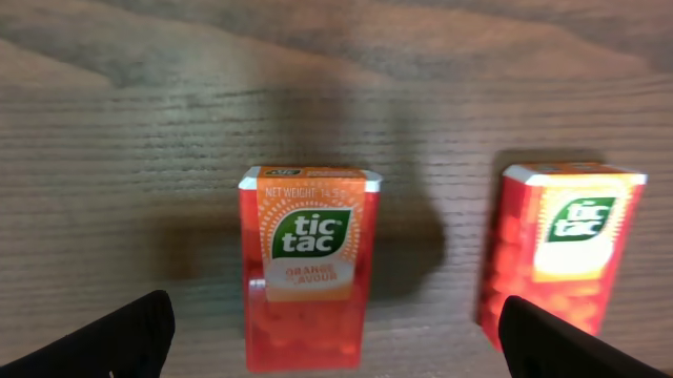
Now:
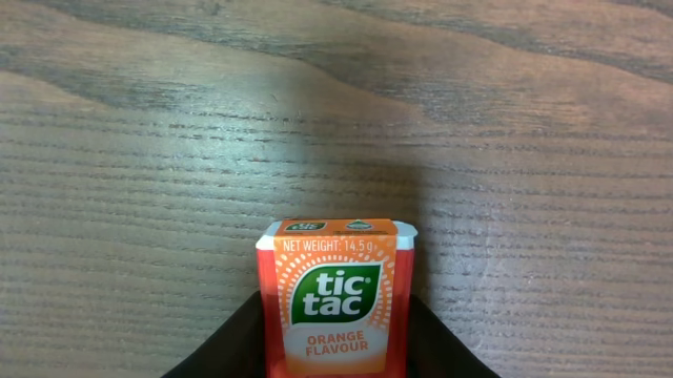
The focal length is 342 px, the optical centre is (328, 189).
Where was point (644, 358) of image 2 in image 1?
out of view
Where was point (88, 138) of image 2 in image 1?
[378, 109]
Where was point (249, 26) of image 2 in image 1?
out of view
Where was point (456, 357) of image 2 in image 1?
on the gripper
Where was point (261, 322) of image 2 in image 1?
on the gripper
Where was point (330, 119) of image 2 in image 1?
[575, 76]
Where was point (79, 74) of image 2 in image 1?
[373, 51]
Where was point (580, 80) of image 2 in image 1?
out of view
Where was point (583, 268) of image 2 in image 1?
out of view
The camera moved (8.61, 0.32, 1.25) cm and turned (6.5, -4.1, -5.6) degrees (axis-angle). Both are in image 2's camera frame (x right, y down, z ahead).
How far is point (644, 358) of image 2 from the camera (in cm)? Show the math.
In image 1: out of view, so can't triangulate
Depth by eye ~ 10.4 cm
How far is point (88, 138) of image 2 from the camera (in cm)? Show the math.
In image 1: (378, 109)
Lens distortion: small
Without the rotation = (378, 109) rotated by (-6.5, 4.1, 5.6) degrees = (408, 155)
Parallax in x = 408 - 88 = 320 px
Pixels from centre = 408 - 328 = 80 px
Depth = (focal length * move right - pixels from centre * move ahead) / parallax = (342 * 8.61 - 80 * 1.25) / 320 = (2944.62 - 100) / 320 = 2844.62 / 320 = 8.9 cm
